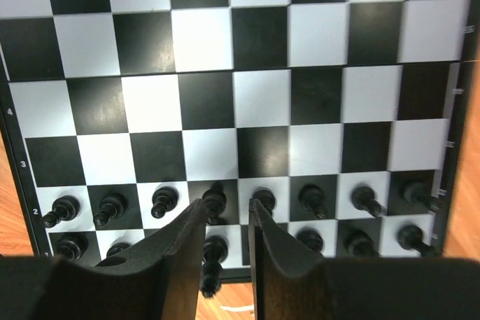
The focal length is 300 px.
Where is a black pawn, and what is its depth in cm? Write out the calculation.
Location: (65, 206)
Endpoints: (41, 220), (78, 202)
Size in the image = sqrt((78 - 41)^2 + (220 - 202)^2) = 41 px
Physical size ≈ 2.4 cm
Distance = focal length * physical size / size in the image = 300 * 2.4 / 41 = 17.6 cm
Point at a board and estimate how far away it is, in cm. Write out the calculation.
Location: (240, 94)
Endpoints: (5, 141), (460, 141)
Size in the image = 460 - 5 = 455 px
Physical size ≈ 27.4 cm
Distance = focal length * physical size / size in the image = 300 * 27.4 / 455 = 18.1 cm
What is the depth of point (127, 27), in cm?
16.0
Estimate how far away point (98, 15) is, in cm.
15.8
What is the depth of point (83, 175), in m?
0.184
